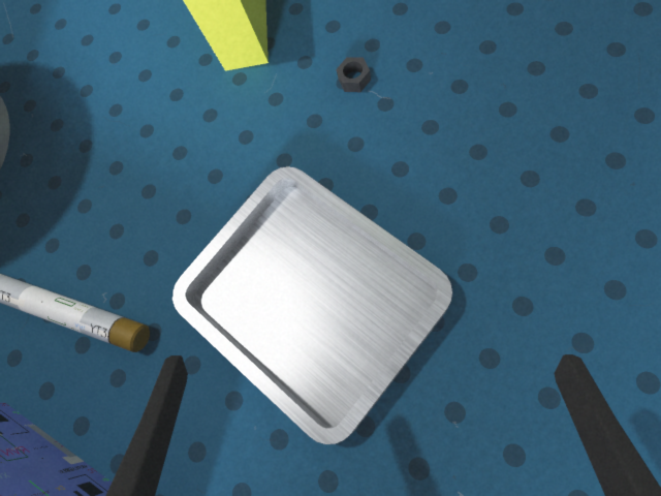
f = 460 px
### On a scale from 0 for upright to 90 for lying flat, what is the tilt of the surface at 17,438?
0°

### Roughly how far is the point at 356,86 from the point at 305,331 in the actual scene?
13.3 cm

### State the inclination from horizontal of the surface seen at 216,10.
90°

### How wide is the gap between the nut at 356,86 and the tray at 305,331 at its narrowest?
5.6 cm

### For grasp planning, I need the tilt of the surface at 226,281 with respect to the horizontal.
0°

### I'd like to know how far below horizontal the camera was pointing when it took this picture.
71°

